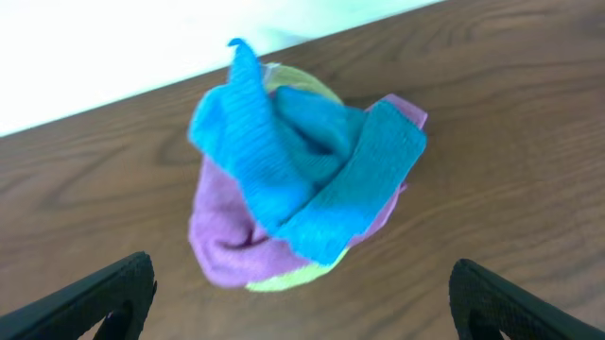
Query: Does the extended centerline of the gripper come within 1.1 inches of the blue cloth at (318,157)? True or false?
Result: True
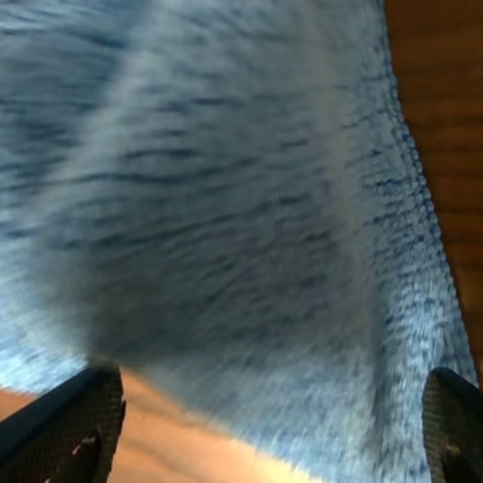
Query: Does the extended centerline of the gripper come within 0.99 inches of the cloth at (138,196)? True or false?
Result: False
